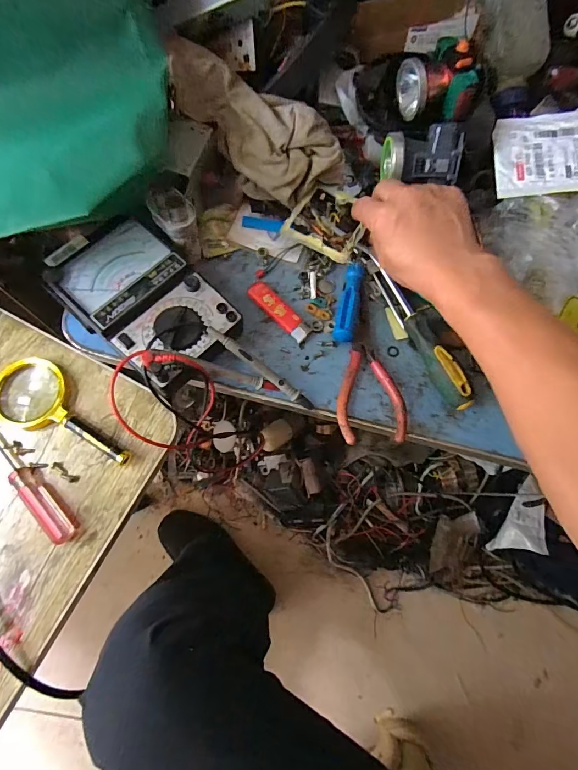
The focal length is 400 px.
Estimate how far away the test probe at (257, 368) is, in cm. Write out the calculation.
Edges: (206, 326), (310, 409)
Real size ≈ 13.2 cm
Apparent size = √((310 - 206)² + (409 - 326)²) = 133 px
Depth = focal length × real size / apparent size = 400 × 13.2 / 133 = 39.7 cm
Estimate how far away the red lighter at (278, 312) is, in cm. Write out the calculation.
Edges: (252, 284), (306, 339)
Real size ≈ 8.4 cm
Apparent size = √((306 - 252)² + (339 - 284)²) = 77 px
Depth = focal length × real size / apparent size = 400 × 8.4 / 77 = 43.6 cm
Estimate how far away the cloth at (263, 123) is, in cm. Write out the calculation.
Edges: (169, 37), (301, 200)
Real size ≈ 22.6 cm
Apparent size = √((301 - 169)² + (200 - 37)²) = 210 px
Depth = focal length × real size / apparent size = 400 × 22.6 / 210 = 43.0 cm
